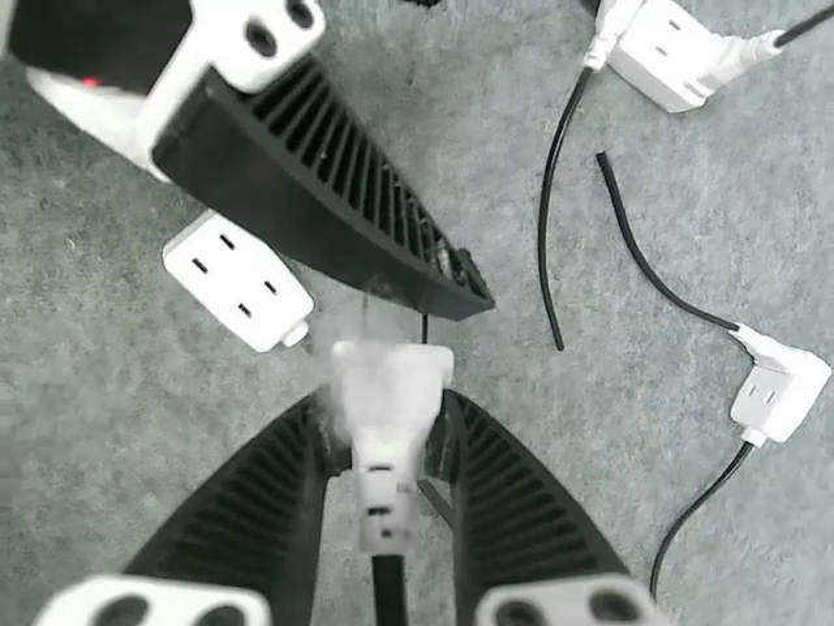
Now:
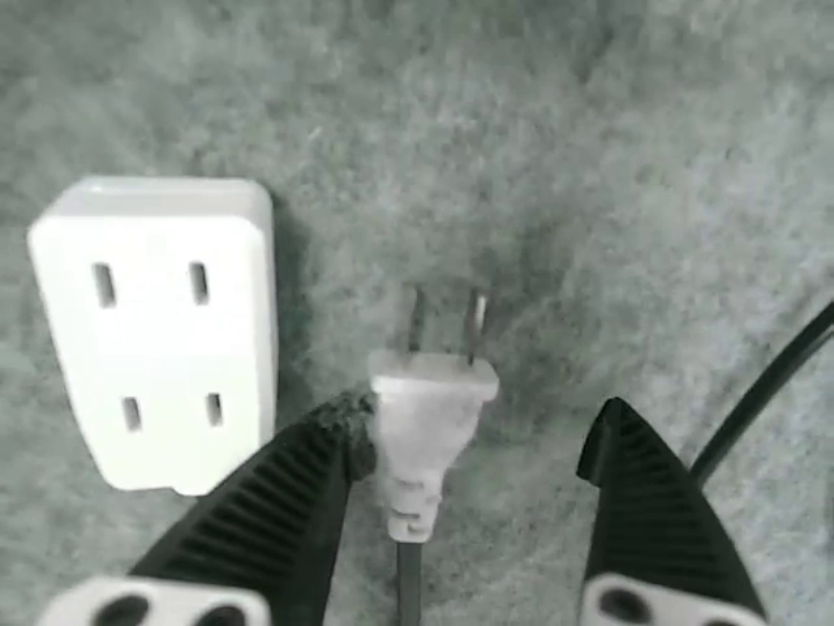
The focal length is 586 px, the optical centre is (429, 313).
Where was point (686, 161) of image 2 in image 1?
[467, 103]
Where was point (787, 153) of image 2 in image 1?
[509, 85]
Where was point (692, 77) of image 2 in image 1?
[453, 68]
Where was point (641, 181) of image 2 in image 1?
[452, 118]
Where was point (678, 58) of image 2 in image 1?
[443, 62]
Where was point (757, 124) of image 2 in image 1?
[490, 77]
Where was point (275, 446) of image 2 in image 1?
on the gripper
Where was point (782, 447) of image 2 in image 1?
[586, 227]
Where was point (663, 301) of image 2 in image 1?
[488, 169]
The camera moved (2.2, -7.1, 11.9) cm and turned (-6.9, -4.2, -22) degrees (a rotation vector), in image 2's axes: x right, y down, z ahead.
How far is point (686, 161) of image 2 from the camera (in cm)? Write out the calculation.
Match in image 1: (467, 103)
Lens distortion: small
Without the rotation = (467, 103) rotated by (6.9, 4.2, 22) degrees = (607, 58)
Shift in y = 58 − 161 = -103 px
Pixels from centre = 58 − 313 = -255 px
Depth = (focal length × move down − pixels from centre × move ahead) / shift = (586 × (-7.1) − (-255) × 11.9) / (-103) = (-4160.6 − (-3034.5)) / (-103) = -1126.1 / (-103) = 10.9 cm
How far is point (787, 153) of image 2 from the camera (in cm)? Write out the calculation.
Match in image 1: (509, 85)
Lens distortion: small
Without the rotation = (509, 85) rotated by (6.9, 4.2, 22) degrees = (658, 56)
Shift in x = 658 − 787 = -129 px
Pixels from centre = 658 − 429 = 229 px
Depth = (focal length × move right − pixels from centre × move ahead) / shift = (586 × 2.2 − 229 × 11.9) / (-129) = (1289.2 − 2725.1) / (-129) = -1435.9 / (-129) = 11.1 cm
